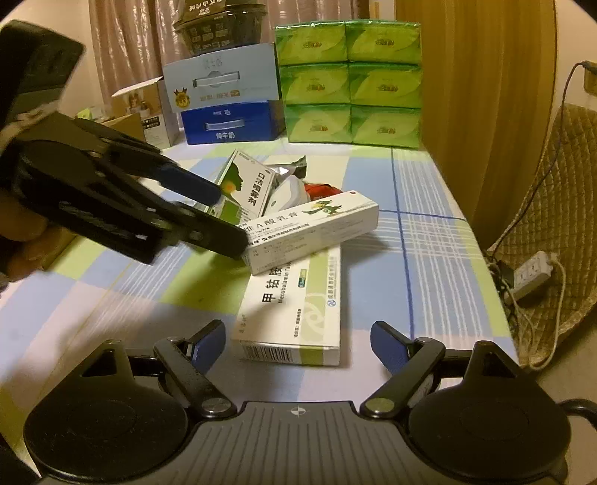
[INFO] far object the surface at <362, 331> vs the surface at <121, 59>: The surface at <121, 59>
[INFO] camera depth of the surface at <479, 242>: 82.6 cm
[INFO] the surface at <366, 387> z distance from camera: 16.8 cm
[INFO] nearest pick (the surface at <356, 344>, the surface at <209, 311>): The surface at <356, 344>
[INFO] sensor-to-surface at <99, 329> distance: 21.4 cm
[INFO] the surface at <209, 311> to the surface at <356, 344> dist: 12.6 cm
